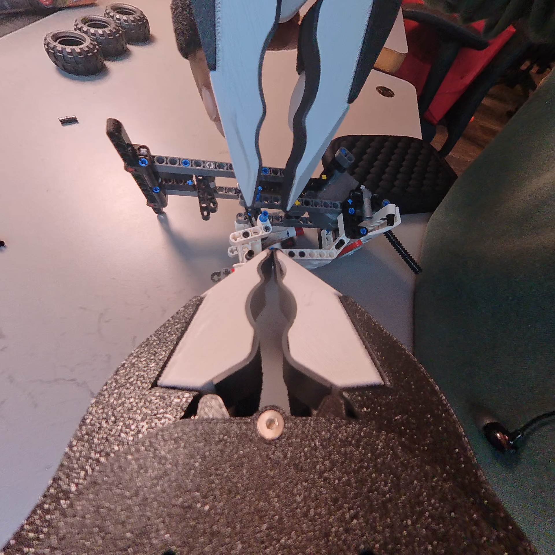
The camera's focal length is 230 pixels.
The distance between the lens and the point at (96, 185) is 8.7 inches.
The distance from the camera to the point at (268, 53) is 16.0 inches.
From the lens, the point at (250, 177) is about 5.1 inches away.
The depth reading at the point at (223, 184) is 9.8 inches.
